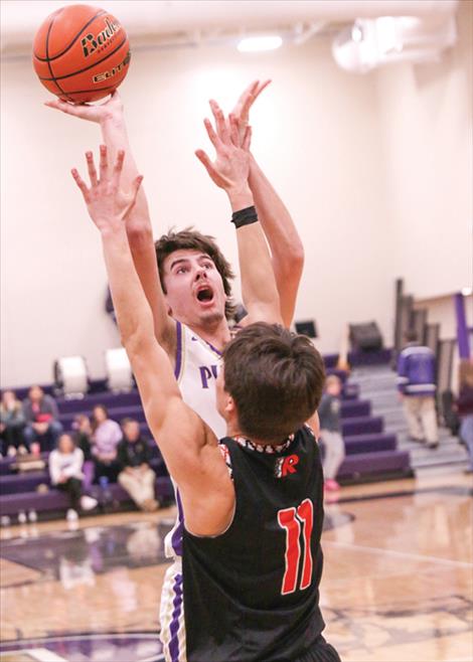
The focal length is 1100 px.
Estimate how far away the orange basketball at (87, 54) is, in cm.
333.6
